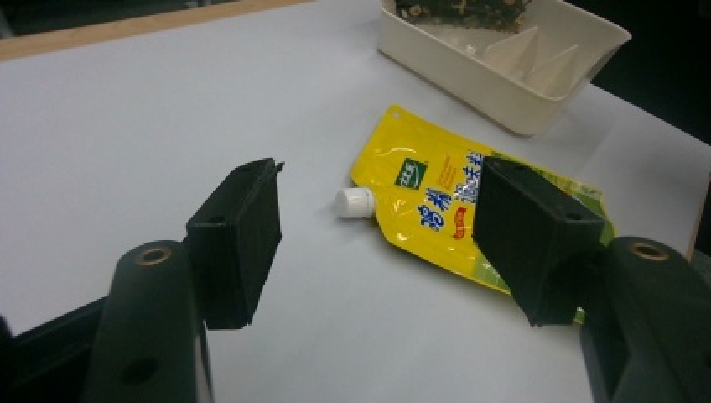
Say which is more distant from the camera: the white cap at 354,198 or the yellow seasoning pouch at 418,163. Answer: the yellow seasoning pouch
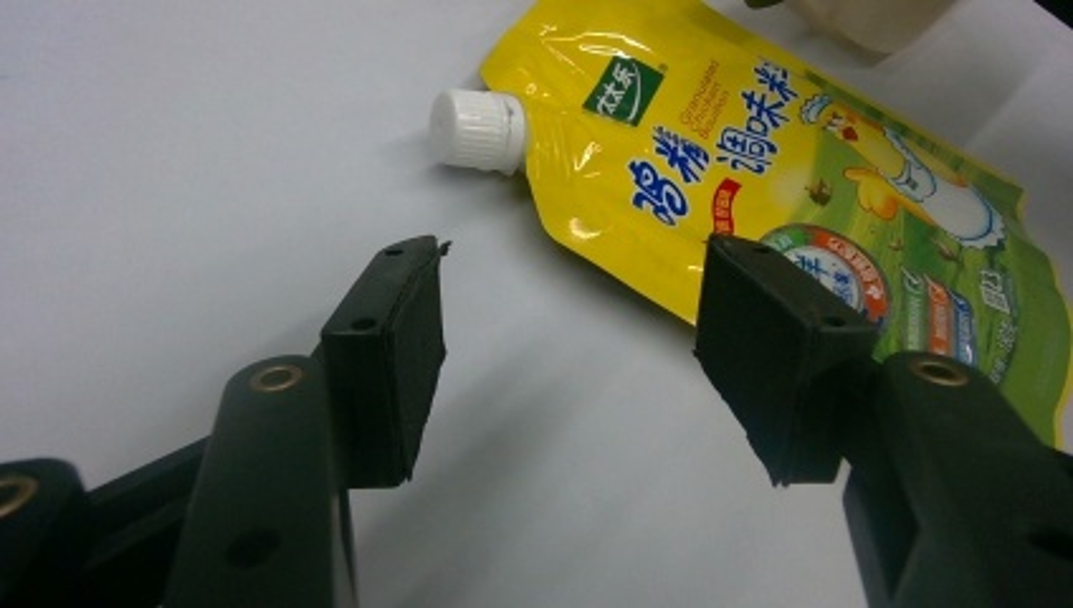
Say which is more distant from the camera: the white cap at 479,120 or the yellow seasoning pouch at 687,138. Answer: the yellow seasoning pouch
